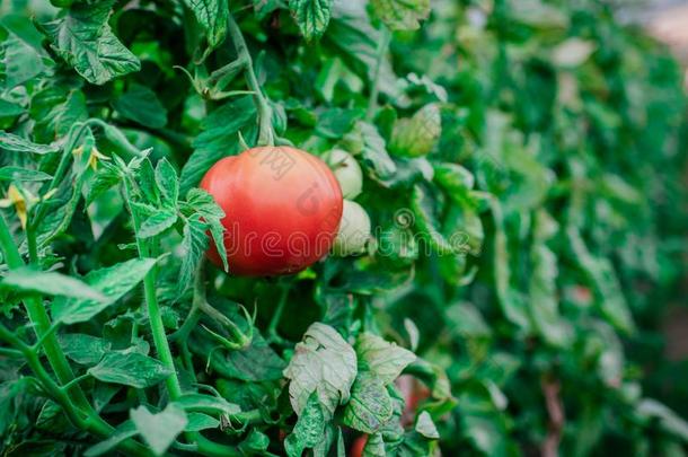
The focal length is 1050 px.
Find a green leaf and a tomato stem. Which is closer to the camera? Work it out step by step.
Green leaf: at (546, 283), depth ~ 104.8 cm
Tomato stem: at (153, 307), depth ~ 56.2 cm
Comparison: 56.2 < 104.8
Closer to the camera: tomato stem
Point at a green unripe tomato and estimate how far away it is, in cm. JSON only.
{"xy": [352, 230], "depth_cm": 65.0}
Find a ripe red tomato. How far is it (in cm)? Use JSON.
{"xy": [274, 210], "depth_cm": 58.2}
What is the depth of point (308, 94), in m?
0.73
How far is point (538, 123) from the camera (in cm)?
127.6
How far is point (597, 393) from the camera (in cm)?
122.4
